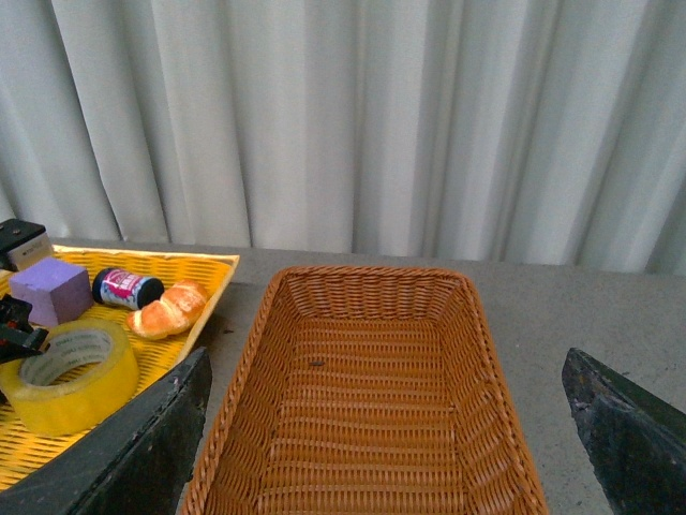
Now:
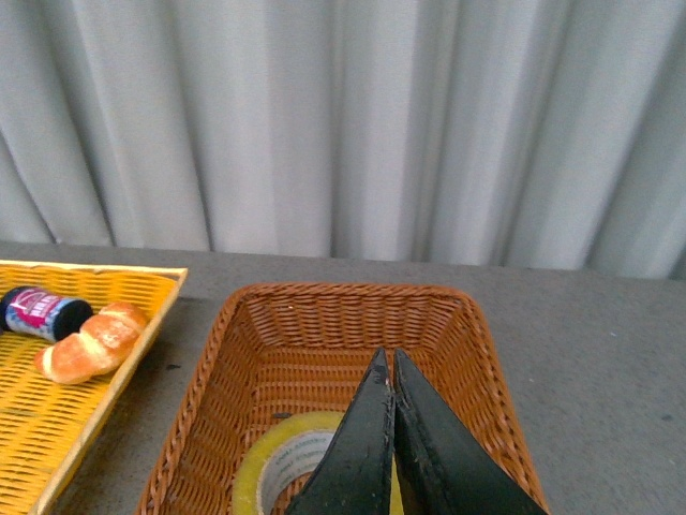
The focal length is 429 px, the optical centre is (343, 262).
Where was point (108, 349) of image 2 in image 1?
[183, 312]
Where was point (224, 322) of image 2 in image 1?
[272, 293]
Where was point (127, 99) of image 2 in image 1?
[192, 121]
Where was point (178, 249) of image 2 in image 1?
[224, 245]
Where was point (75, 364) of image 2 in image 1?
[159, 322]
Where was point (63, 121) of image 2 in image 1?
[139, 139]
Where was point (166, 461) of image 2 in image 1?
[238, 380]
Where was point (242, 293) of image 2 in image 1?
[284, 273]
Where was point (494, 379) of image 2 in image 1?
[482, 333]
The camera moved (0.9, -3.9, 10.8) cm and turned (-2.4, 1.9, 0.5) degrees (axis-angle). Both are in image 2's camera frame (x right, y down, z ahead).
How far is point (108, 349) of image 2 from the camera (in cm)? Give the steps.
In image 1: (183, 312)
Lens distortion: small
With the camera's turn undone = (183, 312) rotated by (2.4, -1.9, -0.5) degrees = (168, 296)
Parallax in x = 168 - 108 = 60 px
Pixels from centre = 168 - 343 = -175 px
Depth = (focal length * move right - pixels from centre * move ahead) / parallax = (429 * 0.9 - (-175) * 10.8) / 60 = (386.1 - (-1890)) / 60 = 2276.1 / 60 = 37.9 cm
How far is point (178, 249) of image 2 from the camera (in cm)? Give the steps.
In image 1: (224, 245)
Lens distortion: small
With the camera's turn undone = (224, 245) rotated by (2.4, -1.9, -0.5) degrees = (208, 228)
Parallax in x = 208 - 178 = 30 px
Pixels from centre = 208 - 343 = -135 px
Depth = (focal length * move right - pixels from centre * move ahead) / parallax = (429 * 0.9 - (-135) * 10.8) / 30 = (386.1 - (-1458)) / 30 = 1844.1 / 30 = 61.5 cm
